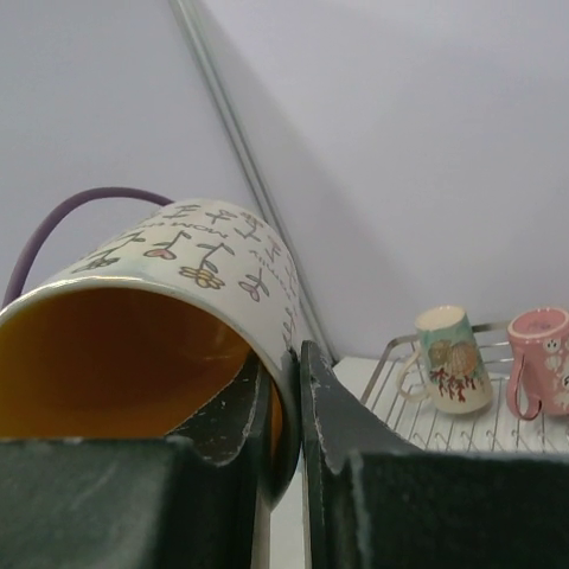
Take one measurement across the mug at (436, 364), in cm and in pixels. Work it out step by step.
Real size ≈ 15.2 cm
Edge pixels: (419, 316), (454, 413)
Size in the image = sqrt((454 - 419)^2 + (413 - 316)^2) = 103 px
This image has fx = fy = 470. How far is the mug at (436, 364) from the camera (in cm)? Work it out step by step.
Depth = focal length * real size / size in the image = 470 * 15.2 / 103 = 69.4 cm
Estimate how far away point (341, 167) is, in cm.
82.6
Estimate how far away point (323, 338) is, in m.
1.08
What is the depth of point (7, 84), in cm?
69.8
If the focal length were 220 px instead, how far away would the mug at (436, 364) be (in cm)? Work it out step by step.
Depth = focal length * real size / size in the image = 220 * 15.2 / 103 = 32.5 cm
